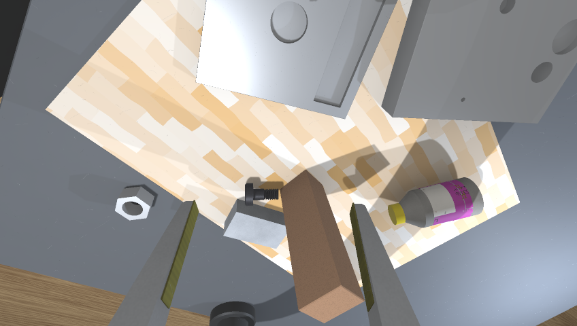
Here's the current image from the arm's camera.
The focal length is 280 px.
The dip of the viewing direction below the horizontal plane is 56 degrees.
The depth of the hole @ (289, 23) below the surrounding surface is 0.7 cm.
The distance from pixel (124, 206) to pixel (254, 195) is 17.1 cm.
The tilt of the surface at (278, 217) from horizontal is 90 degrees.
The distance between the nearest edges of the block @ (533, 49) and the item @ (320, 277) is 12.5 cm.
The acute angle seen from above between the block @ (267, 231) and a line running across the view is 28 degrees.
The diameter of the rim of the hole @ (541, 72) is 2.3 cm.
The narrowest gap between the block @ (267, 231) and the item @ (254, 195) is 0.9 cm.
